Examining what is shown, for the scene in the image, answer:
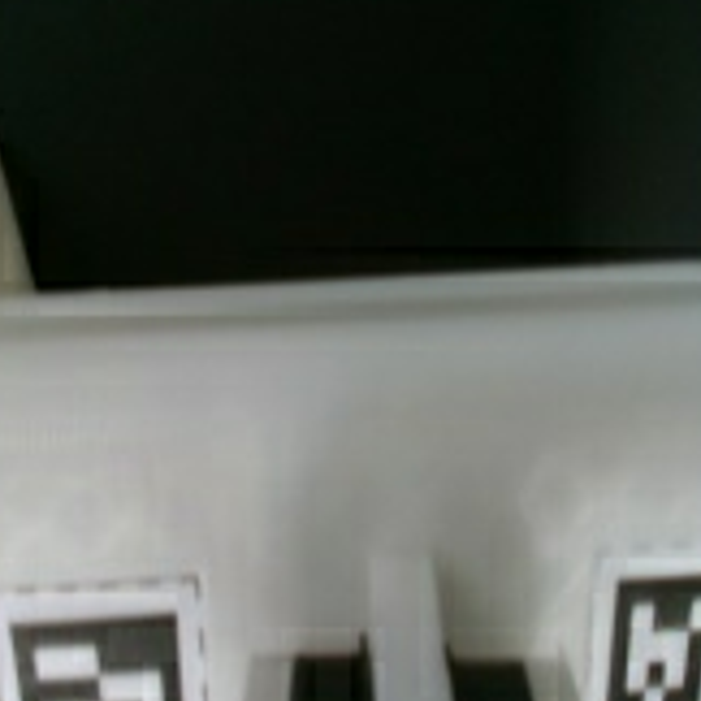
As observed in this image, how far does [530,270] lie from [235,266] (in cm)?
6.0

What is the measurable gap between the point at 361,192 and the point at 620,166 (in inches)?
2.06

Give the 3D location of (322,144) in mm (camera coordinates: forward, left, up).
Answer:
(132, 5, 22)

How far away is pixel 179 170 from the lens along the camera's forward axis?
13.2 cm

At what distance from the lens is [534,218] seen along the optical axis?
0.138 meters

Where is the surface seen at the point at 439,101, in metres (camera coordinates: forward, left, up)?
(0.132, -0.017, 0.027)

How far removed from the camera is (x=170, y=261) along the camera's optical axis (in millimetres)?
135

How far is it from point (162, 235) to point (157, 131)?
12mm

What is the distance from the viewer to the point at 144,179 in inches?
5.18

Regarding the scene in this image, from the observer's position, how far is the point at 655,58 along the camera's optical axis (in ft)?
0.436

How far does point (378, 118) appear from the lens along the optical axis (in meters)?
0.132

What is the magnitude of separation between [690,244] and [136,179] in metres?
0.112

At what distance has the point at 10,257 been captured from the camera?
0.127 metres

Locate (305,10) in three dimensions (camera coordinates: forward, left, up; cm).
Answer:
(12.7, 0.8, 3.6)

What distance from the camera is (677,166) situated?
138 millimetres

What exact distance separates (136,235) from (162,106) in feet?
0.051

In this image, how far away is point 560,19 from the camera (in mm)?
130

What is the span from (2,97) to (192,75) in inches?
1.37
